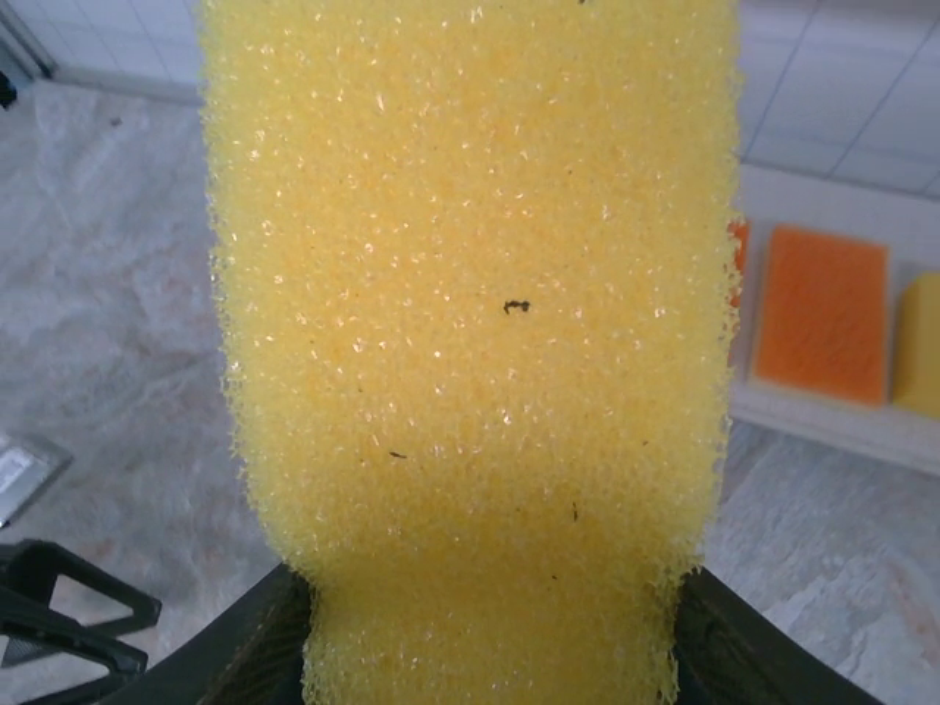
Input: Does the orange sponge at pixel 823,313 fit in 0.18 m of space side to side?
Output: yes
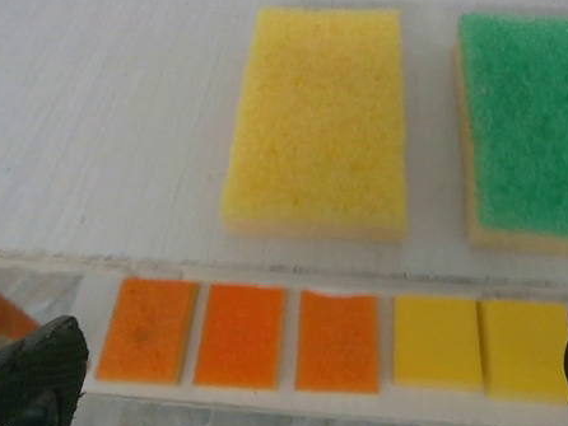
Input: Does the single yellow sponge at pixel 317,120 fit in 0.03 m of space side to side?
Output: no
